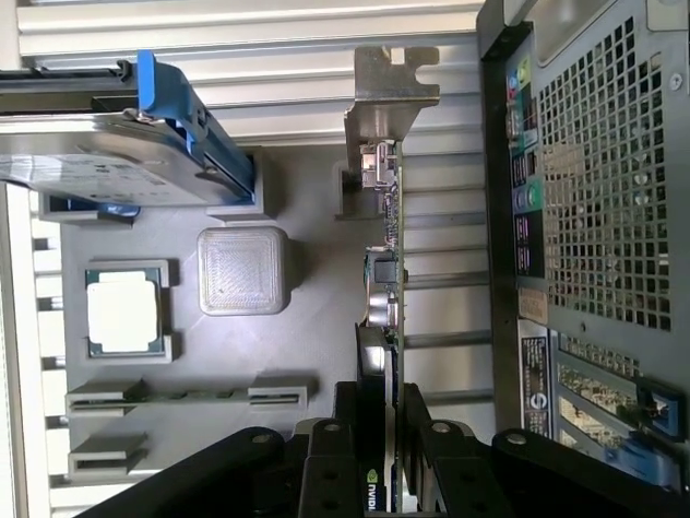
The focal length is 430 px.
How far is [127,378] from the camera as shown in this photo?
0.905ft

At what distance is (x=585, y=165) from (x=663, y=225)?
5.2 centimetres

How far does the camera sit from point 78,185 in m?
0.20

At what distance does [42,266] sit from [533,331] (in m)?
0.32

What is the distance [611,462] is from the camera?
0.16m

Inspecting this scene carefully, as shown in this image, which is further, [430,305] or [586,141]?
[430,305]

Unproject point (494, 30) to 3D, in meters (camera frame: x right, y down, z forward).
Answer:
(0.085, -0.131, 0.246)

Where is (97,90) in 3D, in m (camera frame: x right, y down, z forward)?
(-0.074, -0.050, 0.128)

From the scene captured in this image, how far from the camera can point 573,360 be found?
0.779ft

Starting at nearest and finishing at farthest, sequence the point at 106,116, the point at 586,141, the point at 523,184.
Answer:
the point at 106,116 → the point at 586,141 → the point at 523,184

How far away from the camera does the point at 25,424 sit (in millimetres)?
284

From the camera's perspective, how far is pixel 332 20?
0.28 metres

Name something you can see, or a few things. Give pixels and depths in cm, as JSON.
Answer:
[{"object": "memory stick", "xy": [170, 396], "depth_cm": 27.4}, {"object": "tray", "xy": [308, 325], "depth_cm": 27.8}, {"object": "blue-framed hard drive", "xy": [117, 151], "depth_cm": 15.3}, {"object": "processor", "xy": [121, 308], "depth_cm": 26.2}]

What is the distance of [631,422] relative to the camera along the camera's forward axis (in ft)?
0.53

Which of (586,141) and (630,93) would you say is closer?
(630,93)

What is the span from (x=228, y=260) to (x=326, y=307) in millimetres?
144

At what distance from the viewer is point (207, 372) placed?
27.7cm

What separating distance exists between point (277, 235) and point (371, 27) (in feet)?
0.67
